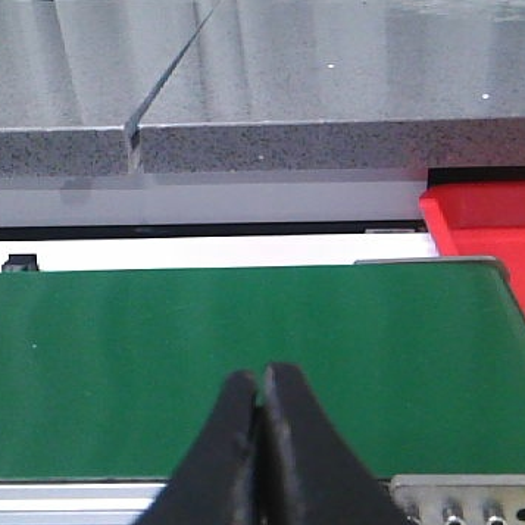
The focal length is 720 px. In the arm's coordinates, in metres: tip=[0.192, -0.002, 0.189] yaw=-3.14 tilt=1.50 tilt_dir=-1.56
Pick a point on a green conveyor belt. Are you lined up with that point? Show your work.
Green conveyor belt: at (81, 375)
Spot straight below the gripper: below the picture
Error right in the picture ≈ -0.086 m
Error up in the picture ≈ 0.163 m
Picture right, in the arm's axes = (cos(yaw), sin(yaw)) = (cos(-3.14), sin(-3.14)) = (-1.000, -0.002)
Picture up, in the arm's axes = (-sin(yaw), cos(yaw)) = (0.002, -1.000)
Move = error right × picture right + error up × picture up = -0.086 × (-1.000, -0.002) + 0.163 × (0.002, -1.000) = (0.086, -0.163) m
New position = tip + move = (0.192, -0.002) + (0.086, -0.163) = (0.278, -0.165) m
Distance to move = √(0.086² + (-0.163)²) = 0.184 m
Lined up (within 0.02 m)? 0.184 ≥ 0.02, so no
